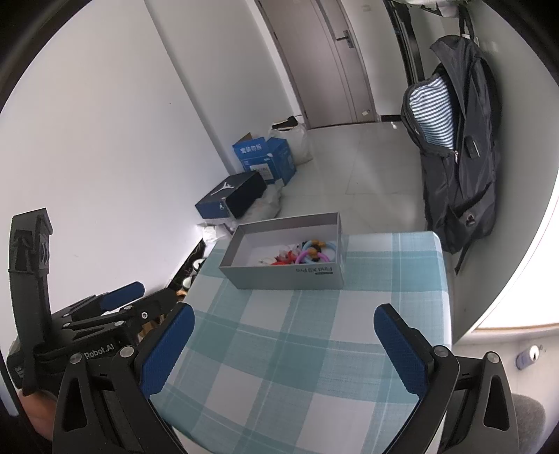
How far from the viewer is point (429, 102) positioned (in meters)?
0.245

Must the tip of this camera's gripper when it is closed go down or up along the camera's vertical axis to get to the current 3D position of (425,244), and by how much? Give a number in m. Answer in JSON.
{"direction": "up", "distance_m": 0.032}

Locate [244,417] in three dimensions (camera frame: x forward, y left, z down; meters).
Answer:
(0.202, 0.053, 0.223)

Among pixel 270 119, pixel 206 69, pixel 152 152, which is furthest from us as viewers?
pixel 270 119

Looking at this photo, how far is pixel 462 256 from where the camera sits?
49.0 centimetres

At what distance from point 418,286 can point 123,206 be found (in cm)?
108.2

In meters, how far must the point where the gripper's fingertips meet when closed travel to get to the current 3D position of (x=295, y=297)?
0.189

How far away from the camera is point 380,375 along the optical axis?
0.634 ft

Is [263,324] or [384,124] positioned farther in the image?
[384,124]

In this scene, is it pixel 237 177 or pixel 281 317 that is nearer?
pixel 281 317

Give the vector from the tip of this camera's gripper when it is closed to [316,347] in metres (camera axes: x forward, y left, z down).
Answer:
(0.119, -0.037, 0.098)

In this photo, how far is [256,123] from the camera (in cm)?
157.4

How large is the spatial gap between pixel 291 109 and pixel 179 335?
2.504m

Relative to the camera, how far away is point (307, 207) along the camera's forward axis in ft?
3.903

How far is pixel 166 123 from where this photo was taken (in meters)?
0.891

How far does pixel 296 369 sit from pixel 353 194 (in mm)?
1068

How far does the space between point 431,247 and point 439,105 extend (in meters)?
0.252

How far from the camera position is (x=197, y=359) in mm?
281

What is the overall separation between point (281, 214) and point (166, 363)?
117.4 centimetres

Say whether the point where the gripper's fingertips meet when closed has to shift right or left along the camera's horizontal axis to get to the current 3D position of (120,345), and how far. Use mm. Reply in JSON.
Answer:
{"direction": "left", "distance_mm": 104}

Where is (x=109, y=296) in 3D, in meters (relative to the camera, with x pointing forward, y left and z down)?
(0.162, 0.182, 0.056)

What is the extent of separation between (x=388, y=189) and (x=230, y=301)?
1.062 metres

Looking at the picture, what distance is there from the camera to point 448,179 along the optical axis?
321 mm

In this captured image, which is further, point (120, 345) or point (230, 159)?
point (230, 159)

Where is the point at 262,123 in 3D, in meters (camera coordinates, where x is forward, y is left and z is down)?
(1.639, 0.203, -1.022)

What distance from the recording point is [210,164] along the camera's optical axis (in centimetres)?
120.1

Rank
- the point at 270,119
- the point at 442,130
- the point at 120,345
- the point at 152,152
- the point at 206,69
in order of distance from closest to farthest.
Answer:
the point at 120,345 → the point at 442,130 → the point at 152,152 → the point at 206,69 → the point at 270,119
